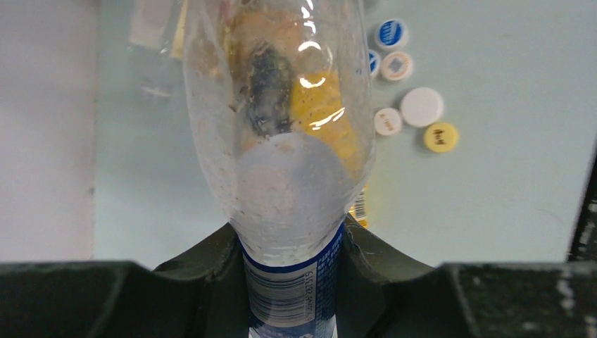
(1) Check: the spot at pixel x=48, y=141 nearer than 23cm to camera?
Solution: nope
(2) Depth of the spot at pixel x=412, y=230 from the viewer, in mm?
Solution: 320mm
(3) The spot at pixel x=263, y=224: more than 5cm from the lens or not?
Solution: yep
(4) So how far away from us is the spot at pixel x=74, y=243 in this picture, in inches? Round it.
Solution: 23in
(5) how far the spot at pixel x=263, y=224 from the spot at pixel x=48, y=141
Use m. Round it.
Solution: 0.62m
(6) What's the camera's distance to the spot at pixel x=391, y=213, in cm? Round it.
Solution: 33cm
